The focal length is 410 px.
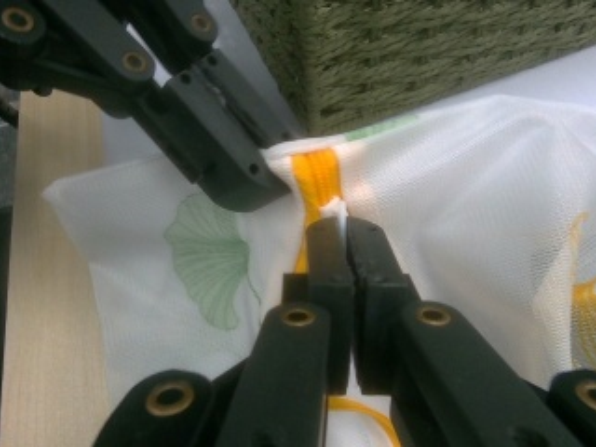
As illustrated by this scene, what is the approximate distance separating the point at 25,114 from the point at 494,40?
272 mm

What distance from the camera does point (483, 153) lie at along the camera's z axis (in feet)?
0.372

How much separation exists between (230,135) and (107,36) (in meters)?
0.035

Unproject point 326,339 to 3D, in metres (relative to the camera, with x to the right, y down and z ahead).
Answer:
(0.005, 0.018, 0.063)

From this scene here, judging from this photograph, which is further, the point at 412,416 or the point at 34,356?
the point at 34,356

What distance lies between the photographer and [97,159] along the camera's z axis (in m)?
0.231

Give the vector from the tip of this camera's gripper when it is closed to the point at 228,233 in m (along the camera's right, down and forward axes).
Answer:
(-0.040, -0.004, 0.065)

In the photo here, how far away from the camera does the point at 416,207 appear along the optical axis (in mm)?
113

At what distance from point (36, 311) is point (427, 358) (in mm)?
196

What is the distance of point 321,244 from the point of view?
0.089m

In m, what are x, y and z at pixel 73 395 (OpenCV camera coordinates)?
(-0.095, 0.073, 0.171)

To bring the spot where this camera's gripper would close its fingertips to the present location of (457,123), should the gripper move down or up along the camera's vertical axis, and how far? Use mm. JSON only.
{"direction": "up", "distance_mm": 36}

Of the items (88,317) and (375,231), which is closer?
(375,231)

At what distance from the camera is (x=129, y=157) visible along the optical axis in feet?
0.736

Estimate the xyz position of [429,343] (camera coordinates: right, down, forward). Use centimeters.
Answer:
(2.0, 1.9, 6.2)

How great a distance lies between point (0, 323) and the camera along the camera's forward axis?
0.222 metres

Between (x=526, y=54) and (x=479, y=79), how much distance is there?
2.8 centimetres

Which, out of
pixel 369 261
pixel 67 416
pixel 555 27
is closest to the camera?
pixel 369 261

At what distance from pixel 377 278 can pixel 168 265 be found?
13.0 centimetres

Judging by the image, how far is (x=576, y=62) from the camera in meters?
0.224

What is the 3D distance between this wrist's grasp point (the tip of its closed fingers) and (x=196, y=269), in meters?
0.088

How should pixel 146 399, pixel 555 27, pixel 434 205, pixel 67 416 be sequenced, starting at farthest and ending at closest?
pixel 555 27, pixel 67 416, pixel 434 205, pixel 146 399

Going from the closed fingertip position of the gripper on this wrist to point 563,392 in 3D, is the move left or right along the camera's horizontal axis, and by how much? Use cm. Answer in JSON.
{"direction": "right", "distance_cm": 2.7}

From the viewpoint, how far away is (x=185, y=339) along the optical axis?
0.169 meters

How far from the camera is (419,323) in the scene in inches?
2.66

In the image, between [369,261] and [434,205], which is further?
[434,205]

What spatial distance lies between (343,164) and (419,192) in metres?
0.025
